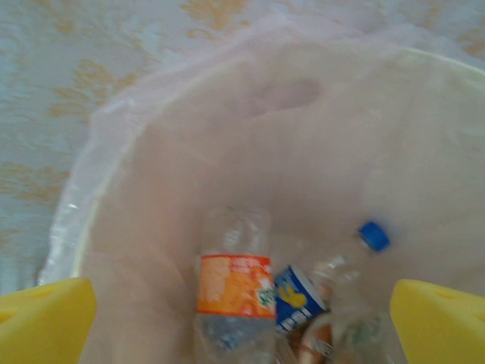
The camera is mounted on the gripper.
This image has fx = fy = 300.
(1) Tell me how wide the blue cap @ (371, 233) is. Answer in a sentence.
Solution: The width of the blue cap @ (371, 233) is 0.021 metres.
